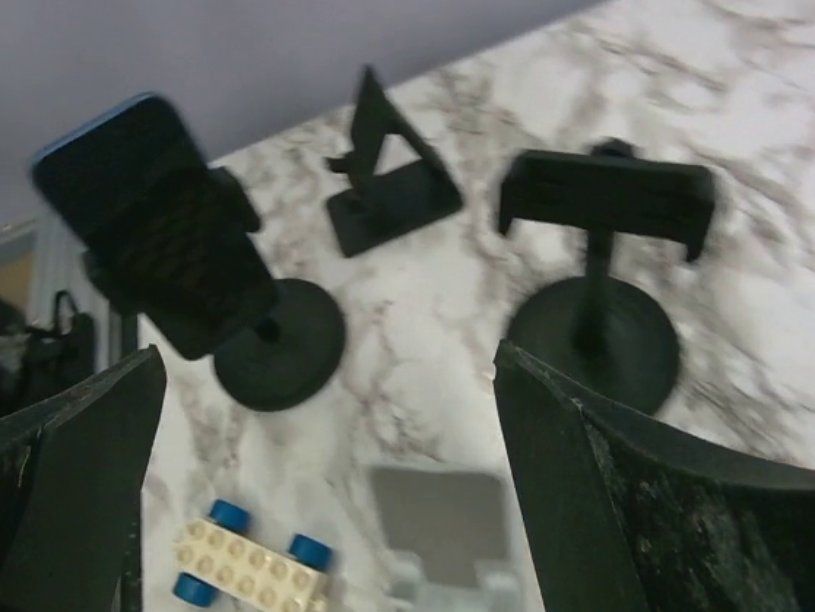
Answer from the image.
Query: What gripper opening do I need for the phone? [mm] Tell me briefly.
Result: Maybe 71 mm.
Query: So which is further, the black clamp stand at (592, 326) or the phone? Tell me briefly.
Result: The black clamp stand, it's more distant.
